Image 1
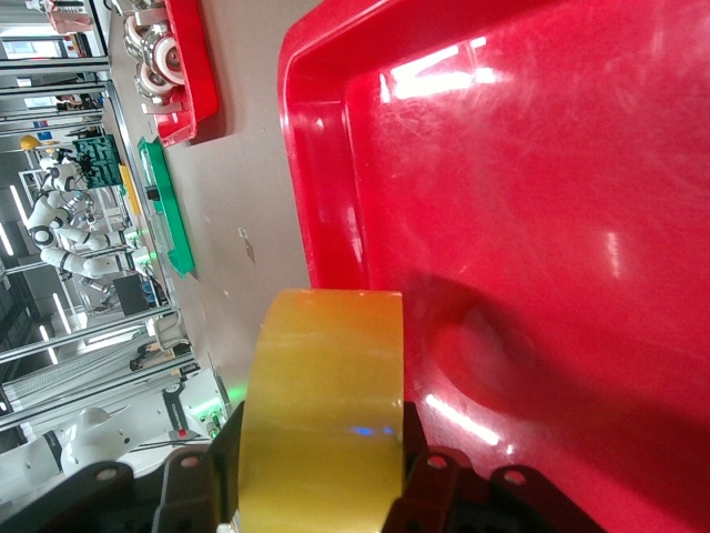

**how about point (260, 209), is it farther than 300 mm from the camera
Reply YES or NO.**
YES

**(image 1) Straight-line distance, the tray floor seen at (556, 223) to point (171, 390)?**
1237 mm

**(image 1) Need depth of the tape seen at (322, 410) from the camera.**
123 mm

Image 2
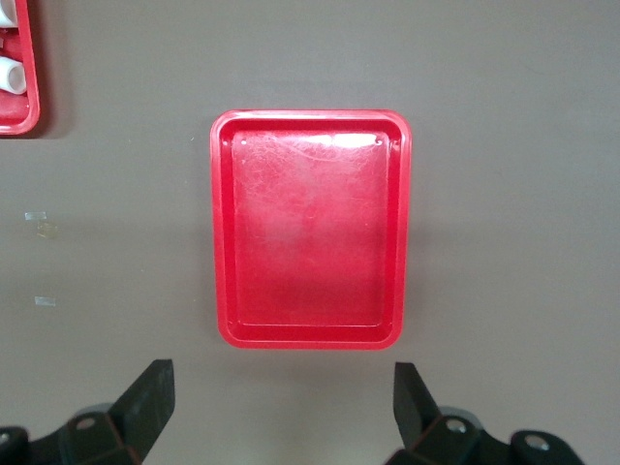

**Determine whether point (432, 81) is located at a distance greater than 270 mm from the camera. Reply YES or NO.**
YES

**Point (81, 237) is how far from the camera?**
549 mm

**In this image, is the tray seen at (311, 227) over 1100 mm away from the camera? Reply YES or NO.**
NO

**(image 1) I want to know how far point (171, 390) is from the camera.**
1173 mm

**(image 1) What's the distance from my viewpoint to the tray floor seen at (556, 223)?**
136 mm

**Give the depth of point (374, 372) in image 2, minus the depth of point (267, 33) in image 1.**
282 mm

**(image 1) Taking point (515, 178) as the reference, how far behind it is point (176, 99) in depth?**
446 mm

